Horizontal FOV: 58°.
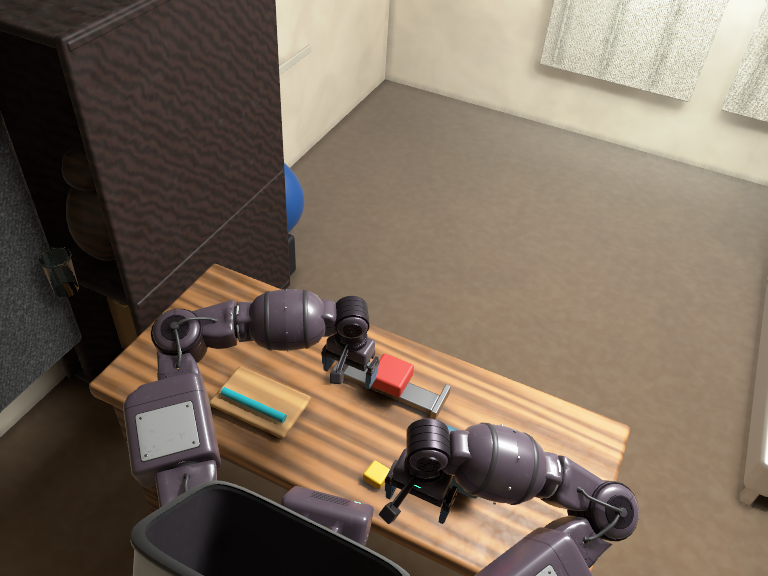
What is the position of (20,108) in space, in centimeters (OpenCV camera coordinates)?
(-104.8, -51.8, 201.7)

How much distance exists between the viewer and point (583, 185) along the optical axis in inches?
156.30

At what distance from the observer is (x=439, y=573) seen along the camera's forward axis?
2.299 metres

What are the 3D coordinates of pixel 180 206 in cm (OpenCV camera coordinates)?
(-65.4, -26.2, 224.8)

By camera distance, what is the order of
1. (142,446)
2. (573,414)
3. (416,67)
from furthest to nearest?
(416,67), (573,414), (142,446)

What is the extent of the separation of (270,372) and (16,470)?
1.255m

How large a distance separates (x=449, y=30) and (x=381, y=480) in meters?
3.434

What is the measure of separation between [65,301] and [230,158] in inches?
28.70

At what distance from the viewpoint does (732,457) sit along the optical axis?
2.691m

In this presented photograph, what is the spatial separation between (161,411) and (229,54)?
4.425 feet

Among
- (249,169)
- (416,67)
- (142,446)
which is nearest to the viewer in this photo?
(142,446)

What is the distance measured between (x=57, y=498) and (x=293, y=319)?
1560 millimetres

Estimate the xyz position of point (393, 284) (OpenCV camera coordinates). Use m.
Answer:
(0.045, -0.016, 3.291)

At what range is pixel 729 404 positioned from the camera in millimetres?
2879

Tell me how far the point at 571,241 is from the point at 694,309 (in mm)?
677

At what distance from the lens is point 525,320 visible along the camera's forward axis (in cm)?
316.6

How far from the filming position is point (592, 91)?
418.1cm

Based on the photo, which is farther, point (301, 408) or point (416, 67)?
point (416, 67)

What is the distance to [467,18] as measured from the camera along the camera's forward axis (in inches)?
167.15

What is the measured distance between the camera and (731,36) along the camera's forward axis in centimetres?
367.2

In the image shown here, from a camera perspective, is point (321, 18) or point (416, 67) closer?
point (321, 18)

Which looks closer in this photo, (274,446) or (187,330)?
(187,330)

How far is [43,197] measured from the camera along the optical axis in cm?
220.8
